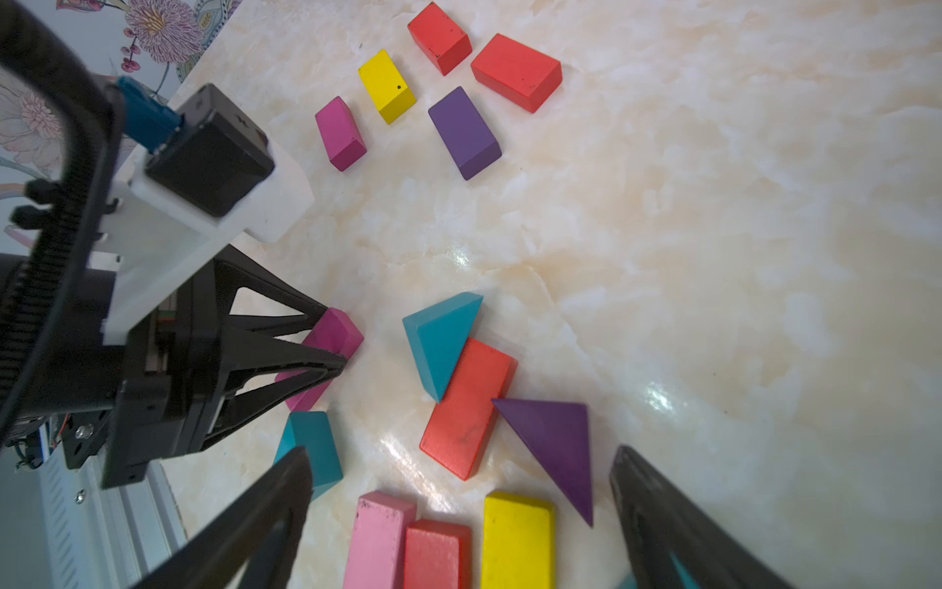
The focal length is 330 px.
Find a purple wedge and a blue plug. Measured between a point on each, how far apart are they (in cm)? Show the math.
Purple wedge: at (555, 444), depth ≈ 13.5 cm
Blue plug: at (146, 119), depth ≈ 9.3 cm
Difference across the image ≈ 16.5 cm
Depth difference = 13.5 - 9.3 = 4.2 cm
Total distance = sqrt(difference across the image^2 + depth difference^2) = sqrt(16.5^2 + 4.2^2) = 17.0 cm
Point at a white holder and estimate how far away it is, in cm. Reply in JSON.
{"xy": [167, 228], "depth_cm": 11.5}
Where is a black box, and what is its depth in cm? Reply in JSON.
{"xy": [209, 153], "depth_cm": 9.8}
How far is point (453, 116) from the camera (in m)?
0.23
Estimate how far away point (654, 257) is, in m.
0.17
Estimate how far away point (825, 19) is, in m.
0.17
